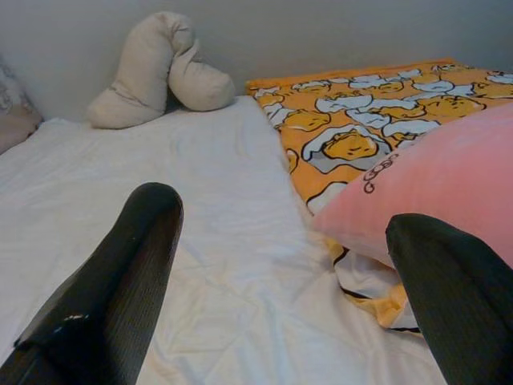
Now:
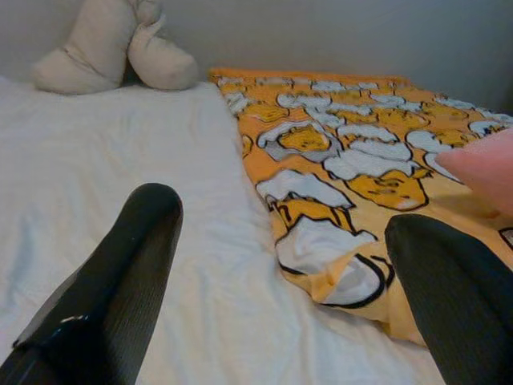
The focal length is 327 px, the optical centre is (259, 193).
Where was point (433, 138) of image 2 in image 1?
hidden
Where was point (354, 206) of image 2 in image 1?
hidden
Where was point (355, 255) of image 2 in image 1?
hidden
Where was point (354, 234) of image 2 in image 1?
hidden
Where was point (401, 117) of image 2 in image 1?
[452, 105]
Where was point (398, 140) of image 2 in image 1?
hidden
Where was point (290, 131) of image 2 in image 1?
[334, 138]
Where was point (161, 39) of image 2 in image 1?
[197, 63]
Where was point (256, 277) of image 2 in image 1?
[319, 300]
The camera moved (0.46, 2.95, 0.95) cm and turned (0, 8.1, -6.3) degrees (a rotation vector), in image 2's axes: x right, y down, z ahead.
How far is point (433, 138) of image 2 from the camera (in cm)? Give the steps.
In image 1: hidden, so can't triangulate
Estimated depth ≈ 73.8 cm
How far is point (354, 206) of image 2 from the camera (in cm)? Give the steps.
In image 1: hidden, so can't triangulate
Estimated depth ≈ 44.1 cm
